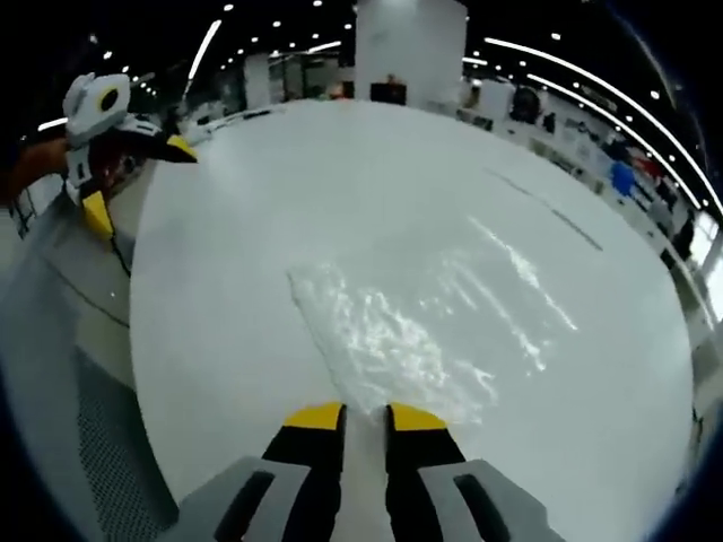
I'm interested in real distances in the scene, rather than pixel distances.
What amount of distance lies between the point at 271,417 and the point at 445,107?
274.7cm

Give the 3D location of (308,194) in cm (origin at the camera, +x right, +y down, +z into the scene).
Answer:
(-6.5, -11.3, 27.0)

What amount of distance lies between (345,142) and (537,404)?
1.681 ft

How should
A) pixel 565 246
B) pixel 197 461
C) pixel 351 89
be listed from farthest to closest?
1. pixel 351 89
2. pixel 565 246
3. pixel 197 461

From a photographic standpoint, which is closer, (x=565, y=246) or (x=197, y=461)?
(x=197, y=461)

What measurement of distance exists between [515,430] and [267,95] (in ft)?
19.102

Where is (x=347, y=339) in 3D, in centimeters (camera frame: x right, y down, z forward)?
(-1.0, 3.3, 15.1)

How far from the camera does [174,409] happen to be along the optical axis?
0.348 ft

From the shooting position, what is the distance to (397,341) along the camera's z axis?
152mm

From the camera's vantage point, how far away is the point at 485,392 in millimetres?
128

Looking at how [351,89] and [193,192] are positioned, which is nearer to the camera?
[193,192]

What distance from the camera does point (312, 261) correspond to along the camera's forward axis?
19.6cm

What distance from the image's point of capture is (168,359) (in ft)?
0.419

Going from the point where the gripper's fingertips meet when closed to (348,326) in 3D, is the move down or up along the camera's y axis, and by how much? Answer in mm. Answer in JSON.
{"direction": "up", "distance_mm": 29}

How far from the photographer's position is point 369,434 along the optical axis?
113mm

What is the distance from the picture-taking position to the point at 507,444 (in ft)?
0.340

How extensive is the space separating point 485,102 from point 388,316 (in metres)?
2.464

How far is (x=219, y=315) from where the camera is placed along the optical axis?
0.156 metres

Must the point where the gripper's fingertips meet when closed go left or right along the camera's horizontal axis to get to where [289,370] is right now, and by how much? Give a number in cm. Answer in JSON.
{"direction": "left", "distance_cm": 5.6}

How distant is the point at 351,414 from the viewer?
120 mm

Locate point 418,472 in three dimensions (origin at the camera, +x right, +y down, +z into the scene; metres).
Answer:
(0.016, 0.052, 0.052)

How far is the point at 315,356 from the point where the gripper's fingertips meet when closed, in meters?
0.045

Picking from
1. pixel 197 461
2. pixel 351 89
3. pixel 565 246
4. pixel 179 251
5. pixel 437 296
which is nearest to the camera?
pixel 197 461

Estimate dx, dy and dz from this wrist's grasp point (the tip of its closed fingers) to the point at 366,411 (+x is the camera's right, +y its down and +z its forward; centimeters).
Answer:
(-0.9, 1.4, -0.6)

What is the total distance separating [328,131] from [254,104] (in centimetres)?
517.5

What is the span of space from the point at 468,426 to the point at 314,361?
102 mm

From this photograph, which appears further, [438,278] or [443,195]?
[443,195]
